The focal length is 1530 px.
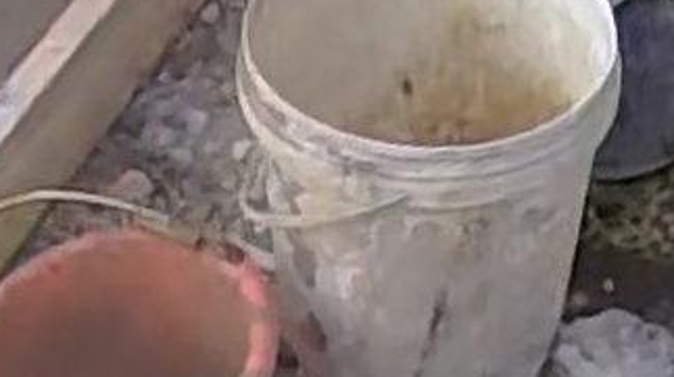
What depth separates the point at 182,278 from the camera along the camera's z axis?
1452 mm

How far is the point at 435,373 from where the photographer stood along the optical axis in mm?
1406

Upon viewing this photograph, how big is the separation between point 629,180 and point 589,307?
0.589ft

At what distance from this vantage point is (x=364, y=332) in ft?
4.58

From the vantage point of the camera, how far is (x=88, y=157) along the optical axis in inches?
70.56

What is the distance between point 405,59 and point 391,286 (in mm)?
289

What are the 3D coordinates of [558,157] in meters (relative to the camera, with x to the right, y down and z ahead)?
(0.177, -0.025, 1.224)

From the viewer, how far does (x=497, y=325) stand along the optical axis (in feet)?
4.50

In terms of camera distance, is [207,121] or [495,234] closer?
[495,234]

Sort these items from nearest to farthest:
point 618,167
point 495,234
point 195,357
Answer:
1. point 495,234
2. point 195,357
3. point 618,167

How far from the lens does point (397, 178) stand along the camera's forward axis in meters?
1.23

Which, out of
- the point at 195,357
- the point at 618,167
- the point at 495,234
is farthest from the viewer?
the point at 618,167

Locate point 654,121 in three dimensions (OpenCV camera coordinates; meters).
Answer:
(0.339, -0.071, 1.621)

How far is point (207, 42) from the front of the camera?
6.573ft

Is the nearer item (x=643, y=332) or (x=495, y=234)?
(x=495, y=234)

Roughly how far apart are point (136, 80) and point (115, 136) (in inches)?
2.99

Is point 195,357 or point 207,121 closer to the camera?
point 195,357

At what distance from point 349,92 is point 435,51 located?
111 millimetres

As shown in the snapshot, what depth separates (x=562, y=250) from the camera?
1.32m

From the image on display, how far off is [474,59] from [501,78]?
0.03 metres

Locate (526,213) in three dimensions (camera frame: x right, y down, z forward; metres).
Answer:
(0.157, 0.021, 1.270)

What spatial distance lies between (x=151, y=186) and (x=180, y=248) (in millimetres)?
340

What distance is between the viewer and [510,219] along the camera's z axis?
1272mm
